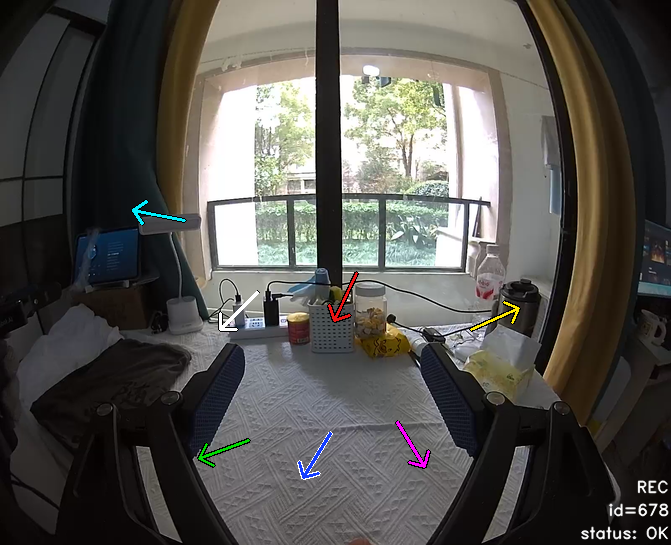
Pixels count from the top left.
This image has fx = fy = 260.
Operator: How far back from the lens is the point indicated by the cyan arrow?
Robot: roughly 54.3 centimetres
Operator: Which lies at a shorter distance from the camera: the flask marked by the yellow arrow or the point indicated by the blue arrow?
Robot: the point indicated by the blue arrow
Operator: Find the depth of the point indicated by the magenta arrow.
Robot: roughly 24.9 centimetres
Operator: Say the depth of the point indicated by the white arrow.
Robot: roughly 63.2 centimetres
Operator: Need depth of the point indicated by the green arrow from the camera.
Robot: roughly 24.9 centimetres
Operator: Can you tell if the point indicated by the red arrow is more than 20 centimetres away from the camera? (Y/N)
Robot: Y
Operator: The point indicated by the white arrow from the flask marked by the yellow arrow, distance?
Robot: roughly 68.4 centimetres
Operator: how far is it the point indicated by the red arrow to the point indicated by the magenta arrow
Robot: roughly 33.2 centimetres
